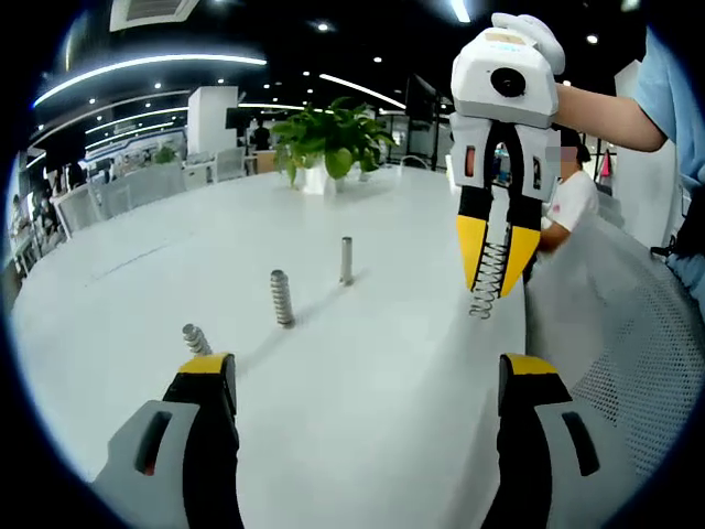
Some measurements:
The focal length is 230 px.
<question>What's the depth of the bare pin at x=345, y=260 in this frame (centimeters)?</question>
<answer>Its depth is about 26.7 cm.</answer>
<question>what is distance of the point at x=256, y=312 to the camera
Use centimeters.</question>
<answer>Somewhere near 22.5 cm.</answer>
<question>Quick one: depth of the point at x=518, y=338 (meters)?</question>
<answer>Depth: 0.201 m.</answer>
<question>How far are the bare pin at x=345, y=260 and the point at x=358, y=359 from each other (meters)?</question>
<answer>Around 0.118 m, point to point.</answer>
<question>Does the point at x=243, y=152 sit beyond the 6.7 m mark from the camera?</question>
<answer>No.</answer>
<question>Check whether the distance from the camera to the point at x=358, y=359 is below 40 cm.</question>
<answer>Yes.</answer>
